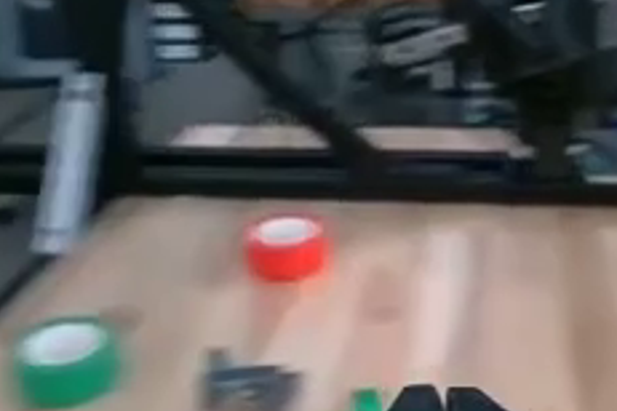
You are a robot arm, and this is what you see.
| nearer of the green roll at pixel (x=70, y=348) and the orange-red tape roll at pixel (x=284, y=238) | green roll |
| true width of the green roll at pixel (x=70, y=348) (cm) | 5.4 |
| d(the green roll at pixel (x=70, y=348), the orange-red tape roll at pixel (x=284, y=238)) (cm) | 17.5 |
